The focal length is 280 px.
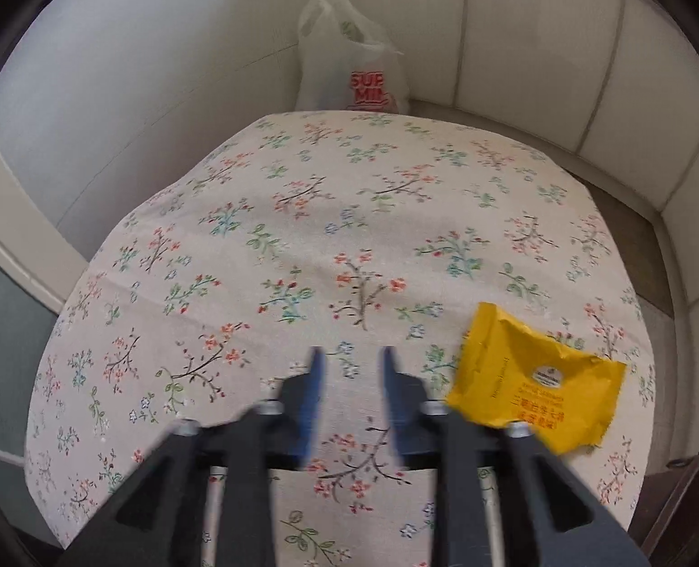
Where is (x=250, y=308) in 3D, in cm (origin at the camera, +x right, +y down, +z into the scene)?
(-6.9, 1.7, 18.6)

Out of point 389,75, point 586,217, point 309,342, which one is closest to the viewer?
point 309,342

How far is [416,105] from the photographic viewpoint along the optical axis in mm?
709

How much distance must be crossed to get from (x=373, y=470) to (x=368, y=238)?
0.160m

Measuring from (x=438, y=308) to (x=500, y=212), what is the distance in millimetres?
116

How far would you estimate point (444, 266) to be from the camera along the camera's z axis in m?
0.192

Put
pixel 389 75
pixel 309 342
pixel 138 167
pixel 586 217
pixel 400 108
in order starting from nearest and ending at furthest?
pixel 309 342
pixel 586 217
pixel 138 167
pixel 389 75
pixel 400 108

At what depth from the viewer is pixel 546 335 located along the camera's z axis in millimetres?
154

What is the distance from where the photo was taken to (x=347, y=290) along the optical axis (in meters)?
0.187

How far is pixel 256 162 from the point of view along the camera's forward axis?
278mm

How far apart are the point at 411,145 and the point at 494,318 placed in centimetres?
20.7

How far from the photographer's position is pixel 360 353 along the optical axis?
0.543ft

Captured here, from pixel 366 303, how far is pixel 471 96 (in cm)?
76.9

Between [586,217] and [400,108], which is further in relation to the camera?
[400,108]

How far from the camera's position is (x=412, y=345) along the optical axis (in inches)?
6.50

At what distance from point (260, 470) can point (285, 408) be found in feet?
0.089

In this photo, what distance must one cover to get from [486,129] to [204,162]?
30.43 inches

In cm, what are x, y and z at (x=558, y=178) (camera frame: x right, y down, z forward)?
(24.6, -12.5, 24.4)

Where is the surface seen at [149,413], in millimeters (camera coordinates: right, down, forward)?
(-146, 93, 148)

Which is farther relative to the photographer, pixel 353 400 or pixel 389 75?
pixel 389 75

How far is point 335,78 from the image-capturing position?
1.770 feet

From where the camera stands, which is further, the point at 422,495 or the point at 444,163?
the point at 444,163

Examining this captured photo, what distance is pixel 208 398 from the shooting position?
0.154m
